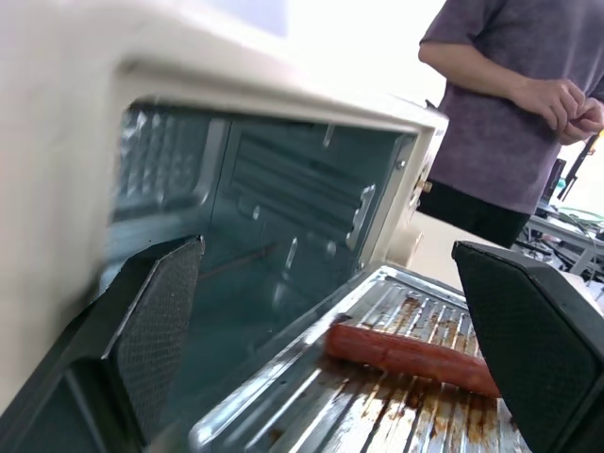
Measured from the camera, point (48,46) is 67 millimetres away.
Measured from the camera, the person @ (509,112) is 849 millimetres away.
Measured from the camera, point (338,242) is 364 millimetres away.
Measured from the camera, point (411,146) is 310 millimetres away.
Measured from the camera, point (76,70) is 71 millimetres away.
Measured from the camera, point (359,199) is 345 millimetres away.
